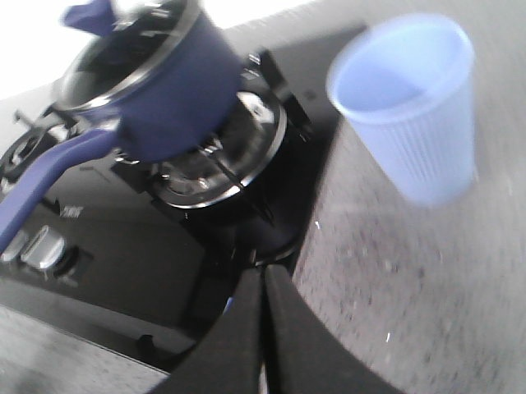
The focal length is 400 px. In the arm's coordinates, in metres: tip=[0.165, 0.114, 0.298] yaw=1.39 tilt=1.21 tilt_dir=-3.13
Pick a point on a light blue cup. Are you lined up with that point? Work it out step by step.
Light blue cup: pixel (399, 82)
Where the gripper would land if it went straight down: below the picture
Error right in the picture ≈ 0.068 m
Error up in the picture ≈ 0.190 m
Picture right, in the arm's axes = (cos(yaw), sin(yaw)) = (cos(1.39), sin(1.39)) = (0.180, 0.984)
Picture up, in the arm's axes = (-sin(yaw), cos(yaw)) = (-0.984, 0.180)
Move = error right × picture right + error up × picture up = 0.068 × (0.180, 0.984) + 0.190 × (-0.984, 0.180) = (-0.175, 0.101) m
New position = tip + move = (0.165, 0.114) + (-0.175, 0.101) = (-0.010, 0.215) m
Distance to move = √((-0.175)² + 0.101²) = 0.202 m
Lined up (within 0.02 m)? 0.202 ≥ 0.02, so no
